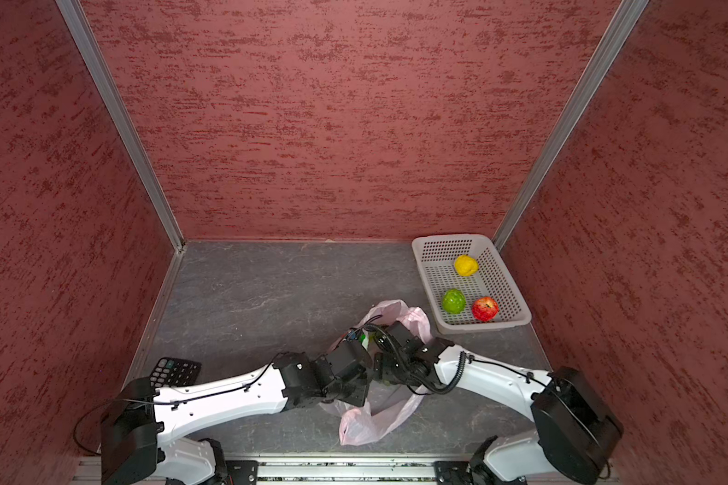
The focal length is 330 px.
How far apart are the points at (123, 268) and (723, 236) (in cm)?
129.3
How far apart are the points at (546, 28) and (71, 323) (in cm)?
126.2
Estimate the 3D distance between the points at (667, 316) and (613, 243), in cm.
20.0
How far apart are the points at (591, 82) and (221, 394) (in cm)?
109.7
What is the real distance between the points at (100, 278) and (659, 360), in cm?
125.7
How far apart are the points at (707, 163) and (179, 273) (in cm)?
131.2
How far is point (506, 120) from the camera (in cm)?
92.1
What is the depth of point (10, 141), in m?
0.598
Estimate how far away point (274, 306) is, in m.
1.059
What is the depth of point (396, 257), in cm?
120.6
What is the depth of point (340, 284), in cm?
112.3
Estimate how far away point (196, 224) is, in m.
1.220
